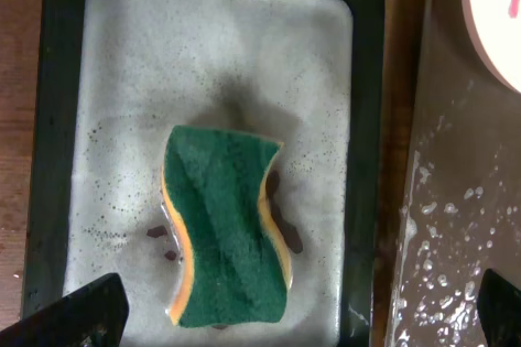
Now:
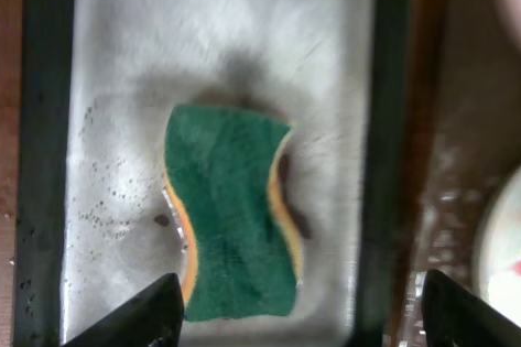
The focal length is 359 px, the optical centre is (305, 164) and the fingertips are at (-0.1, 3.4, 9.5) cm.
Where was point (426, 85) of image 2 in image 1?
[405, 107]
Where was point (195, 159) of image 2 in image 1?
[191, 175]
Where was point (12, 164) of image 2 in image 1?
[22, 183]
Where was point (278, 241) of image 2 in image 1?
[267, 251]
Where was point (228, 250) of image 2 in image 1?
[222, 260]
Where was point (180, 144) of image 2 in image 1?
[178, 162]
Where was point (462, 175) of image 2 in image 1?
[438, 189]
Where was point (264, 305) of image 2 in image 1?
[256, 312]
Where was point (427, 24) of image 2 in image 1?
[402, 52]
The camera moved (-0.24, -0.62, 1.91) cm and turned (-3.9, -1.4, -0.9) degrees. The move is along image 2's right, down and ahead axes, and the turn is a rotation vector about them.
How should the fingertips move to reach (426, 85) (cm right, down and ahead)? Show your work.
Match in image 1: (405, 107)
Lens distortion: small
Without the rotation = (405, 107) rotated by (3.9, 1.4, 0.9) degrees = (417, 83)
Parallax in x = 417 - 426 = -9 px, too small to triangulate
Estimated depth ~ 25.0 cm
Right of the camera = (x - centre x) * depth / focal length = (426 - 305) * 25.0 / 359 = 8.4 cm
Down from the camera = (y - centre y) * depth / focal length = (85 - 164) * 25.0 / 359 = -5.5 cm
From the fingertips = (right, down, depth) - fingertips = (8.4, -5.5, 25.0) - (-0.1, 3.4, 9.5) = (8.5, -8.9, 15.5) cm
Between the fingers? no
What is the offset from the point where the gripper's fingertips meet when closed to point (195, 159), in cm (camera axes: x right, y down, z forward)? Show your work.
Match in image 1: (191, 175)
Lens distortion: small
Without the rotation = (191, 175) rotated by (3.9, 1.4, 0.9) degrees = (201, 149)
Parallax in y = 149 - 159 = -10 px
Pixels from centre = 149 - 164 = -15 px
Depth = (focal length * move down - pixels from centre * move ahead) / parallax = (359 * (-0.62) - (-15) * 1.91) / (-10) = (-222.58 - (-28.65)) / (-10) = -193.93 / (-10) = 19.4 cm
Right of the camera = (x - centre x) * depth / focal length = (195 - 305) * 19.4 / 359 = -5.9 cm
Down from the camera = (y - centre y) * depth / focal length = (159 - 164) * 19.4 / 359 = -0.3 cm
From the fingertips = (right, down, depth) - fingertips = (-5.9, -0.3, 19.4) - (-0.1, 3.4, 9.5) = (-5.8, -3.7, 9.9) cm
Between the fingers? no
